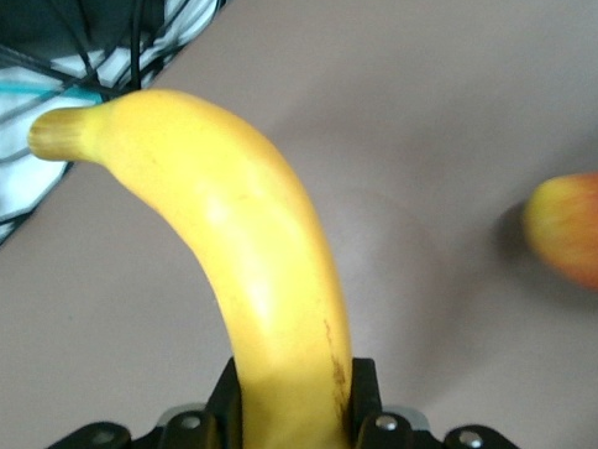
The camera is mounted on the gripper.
Prompt: How far apart, point to point, are the surface at 442,8 and the surface at 320,27?
Response: 77 millimetres.

Prompt: So is the surface at 442,8 further from the camera than 400 millimetres, would you say? (Y/N)
Response: N.

Prompt: With the surface at 397,45 as zero, what's the depth of the surface at 187,43?
Response: 46 millimetres.

Prompt: Give the depth of the surface at 252,379 relative to the camera.
Response: 130 millimetres.

Prompt: the camera and the surface at 43,355 more than 200 millimetres apart? (Y/N)
Response: Y.

